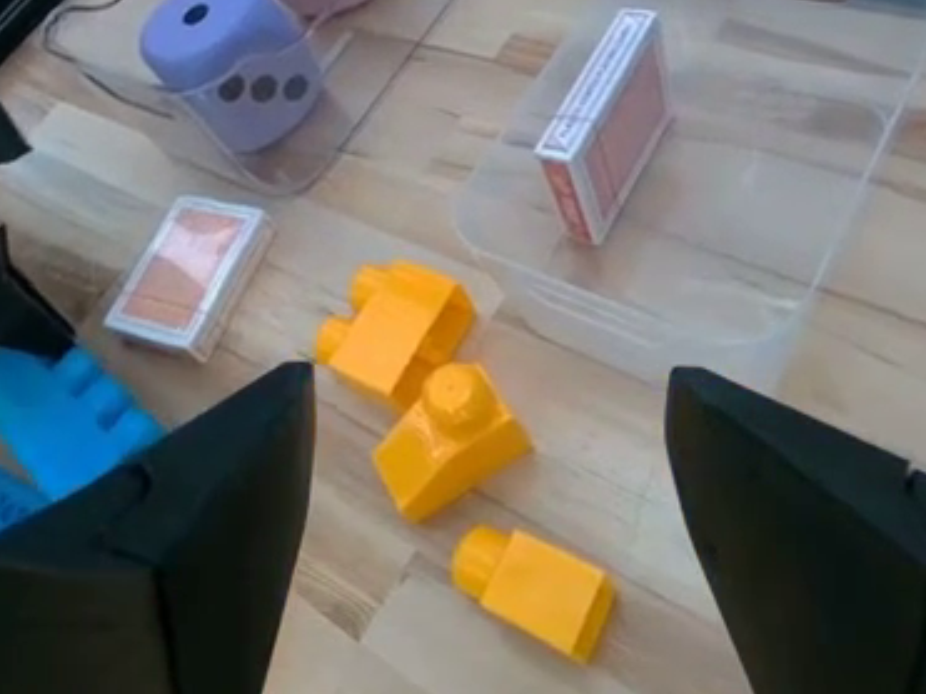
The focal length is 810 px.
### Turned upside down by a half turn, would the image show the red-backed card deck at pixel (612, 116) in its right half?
no

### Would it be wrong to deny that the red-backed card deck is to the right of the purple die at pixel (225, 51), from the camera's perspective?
yes

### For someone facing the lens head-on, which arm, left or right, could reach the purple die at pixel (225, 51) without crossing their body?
right

